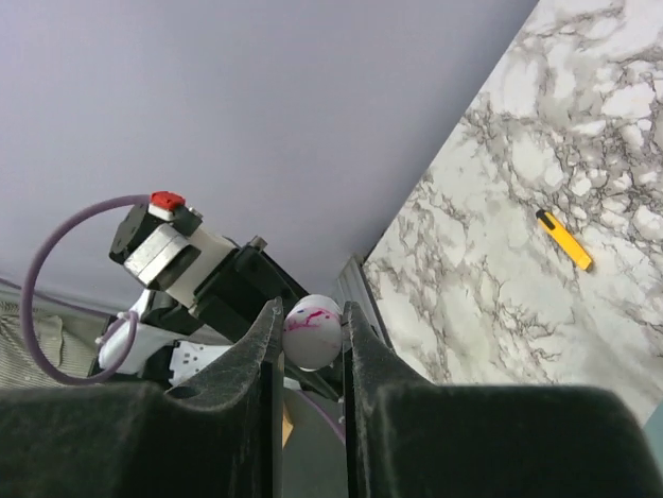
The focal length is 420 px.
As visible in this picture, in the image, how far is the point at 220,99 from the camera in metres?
0.669

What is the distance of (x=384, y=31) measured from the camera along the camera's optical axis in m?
0.653

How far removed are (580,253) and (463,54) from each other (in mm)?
424

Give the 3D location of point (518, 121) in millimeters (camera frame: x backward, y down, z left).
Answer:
(-585, -181, -265)

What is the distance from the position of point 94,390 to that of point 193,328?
447 mm

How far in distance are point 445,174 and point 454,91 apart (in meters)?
0.155

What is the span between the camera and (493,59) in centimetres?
70.6

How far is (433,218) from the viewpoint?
27.33 inches

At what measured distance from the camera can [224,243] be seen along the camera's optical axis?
32.5cm

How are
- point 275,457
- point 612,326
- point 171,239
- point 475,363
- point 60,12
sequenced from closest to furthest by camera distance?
point 275,457 → point 171,239 → point 612,326 → point 475,363 → point 60,12

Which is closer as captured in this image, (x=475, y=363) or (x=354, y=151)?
(x=475, y=363)

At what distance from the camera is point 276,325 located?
115 mm

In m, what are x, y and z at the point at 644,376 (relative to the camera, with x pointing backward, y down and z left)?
(-0.353, 0.111, -0.272)

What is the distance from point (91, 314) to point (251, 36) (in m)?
0.622

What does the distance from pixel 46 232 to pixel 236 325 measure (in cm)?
62.4

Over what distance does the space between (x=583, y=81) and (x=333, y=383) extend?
0.476m

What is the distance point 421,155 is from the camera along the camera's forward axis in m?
0.791

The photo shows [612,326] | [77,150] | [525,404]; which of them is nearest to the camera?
[525,404]

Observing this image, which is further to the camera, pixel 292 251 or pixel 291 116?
pixel 292 251

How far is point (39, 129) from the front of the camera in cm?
64.4

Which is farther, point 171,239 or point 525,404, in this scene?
point 171,239

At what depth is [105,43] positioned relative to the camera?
0.595 meters

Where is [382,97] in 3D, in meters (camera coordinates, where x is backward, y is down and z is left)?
(-0.713, -0.260, -0.087)
